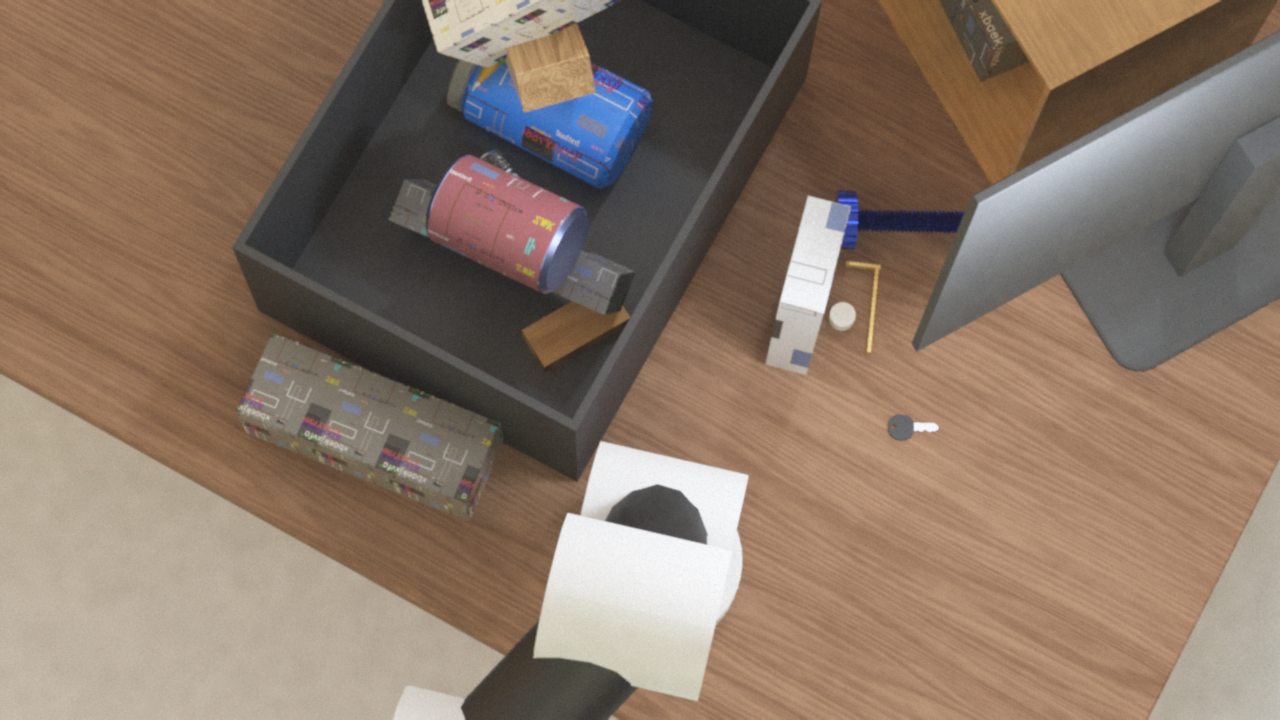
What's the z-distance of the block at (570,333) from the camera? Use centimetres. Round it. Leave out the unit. 223
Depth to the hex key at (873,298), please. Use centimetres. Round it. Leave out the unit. 226
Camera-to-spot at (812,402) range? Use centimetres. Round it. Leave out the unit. 224
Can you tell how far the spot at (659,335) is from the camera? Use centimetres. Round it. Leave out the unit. 224
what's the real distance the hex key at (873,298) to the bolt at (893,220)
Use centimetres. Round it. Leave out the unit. 7
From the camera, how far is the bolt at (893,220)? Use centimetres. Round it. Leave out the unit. 225
